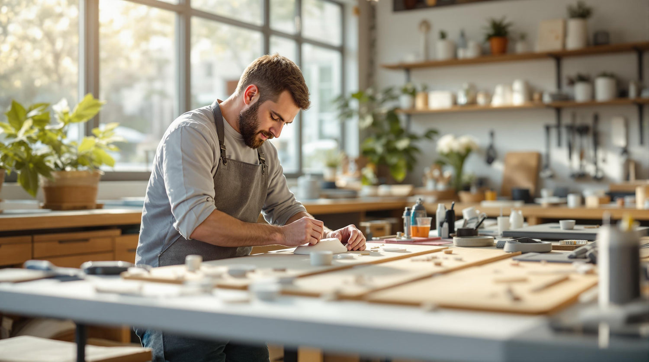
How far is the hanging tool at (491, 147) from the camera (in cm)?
582.4
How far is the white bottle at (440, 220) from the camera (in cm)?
269.5
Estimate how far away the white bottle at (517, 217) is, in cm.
279.5
